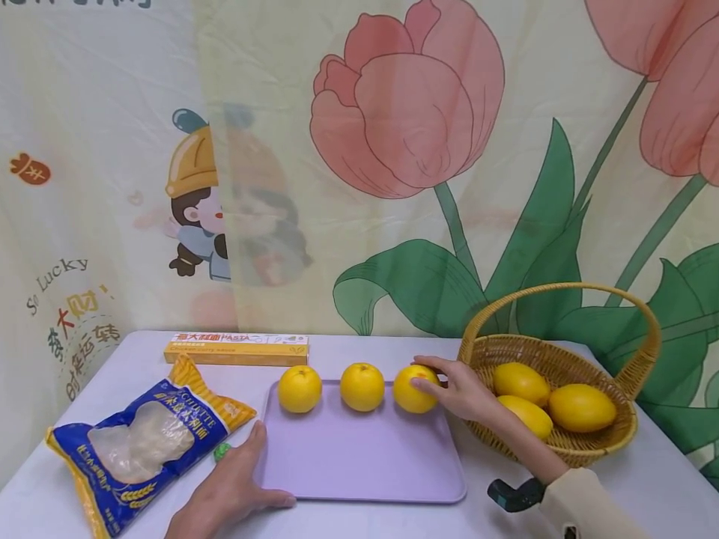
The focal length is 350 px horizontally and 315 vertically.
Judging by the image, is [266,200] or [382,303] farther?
[382,303]

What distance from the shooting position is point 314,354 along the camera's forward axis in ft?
2.377

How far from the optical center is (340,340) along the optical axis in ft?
2.574

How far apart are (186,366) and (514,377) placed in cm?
55.6

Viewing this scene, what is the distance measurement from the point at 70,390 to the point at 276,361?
39.7 centimetres

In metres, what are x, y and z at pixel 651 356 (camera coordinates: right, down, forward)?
(0.411, 0.137, 0.547)

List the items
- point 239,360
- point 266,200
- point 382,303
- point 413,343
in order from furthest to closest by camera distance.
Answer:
point 413,343, point 382,303, point 239,360, point 266,200

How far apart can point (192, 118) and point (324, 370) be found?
548 mm

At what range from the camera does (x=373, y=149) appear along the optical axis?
575mm

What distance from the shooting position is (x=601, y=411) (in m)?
0.569

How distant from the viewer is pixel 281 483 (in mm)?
475

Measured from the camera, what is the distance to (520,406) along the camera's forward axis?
55.1cm

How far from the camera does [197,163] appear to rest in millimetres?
579

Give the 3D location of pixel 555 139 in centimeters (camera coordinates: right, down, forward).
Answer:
(30.7, -22.7, 59.4)

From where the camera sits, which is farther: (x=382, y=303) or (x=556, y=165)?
(x=382, y=303)

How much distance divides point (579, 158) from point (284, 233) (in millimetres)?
506

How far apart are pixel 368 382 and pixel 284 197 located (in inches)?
14.79

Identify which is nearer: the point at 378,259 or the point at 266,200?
the point at 266,200

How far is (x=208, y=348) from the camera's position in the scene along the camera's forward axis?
0.667 m

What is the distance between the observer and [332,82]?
50.6 cm

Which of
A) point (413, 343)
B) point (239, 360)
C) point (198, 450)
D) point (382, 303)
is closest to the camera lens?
point (198, 450)

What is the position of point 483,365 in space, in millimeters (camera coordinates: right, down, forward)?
(240, 208, 717)

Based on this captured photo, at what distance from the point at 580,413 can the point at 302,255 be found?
53.2 centimetres
